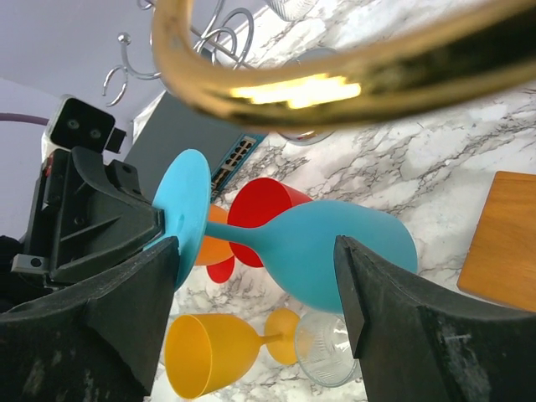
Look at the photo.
If the robot turns its camera a little to the right, does the silver rack located at (123, 39) move toward the middle of the view?

No

Does the left side of the frame lie nearer to the silver rack located at (123, 39) than the right side does?

Yes

